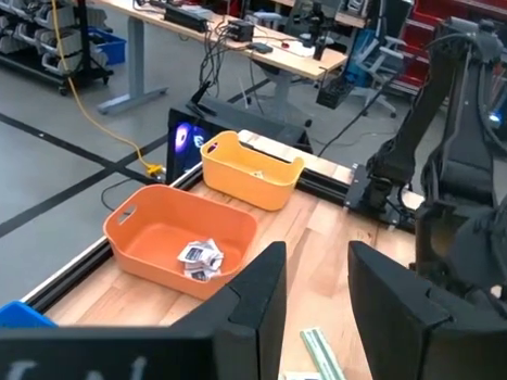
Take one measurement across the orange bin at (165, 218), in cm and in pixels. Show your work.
True size ≈ 15.5 cm
Opposite edges: (160, 284), (192, 194)
Size in the image = √((192 − 160)² + (284 − 194)²) = 96 px
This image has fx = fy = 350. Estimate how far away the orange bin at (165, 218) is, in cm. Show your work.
Depth = focal length × true size / size in the image = 350 × 15.5 / 96 = 56.5 cm
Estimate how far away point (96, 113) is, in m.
2.524
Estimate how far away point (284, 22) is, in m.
2.745
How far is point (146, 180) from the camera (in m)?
2.052
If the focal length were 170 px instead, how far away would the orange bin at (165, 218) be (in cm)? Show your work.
Depth = focal length × true size / size in the image = 170 × 15.5 / 96 = 27.4 cm
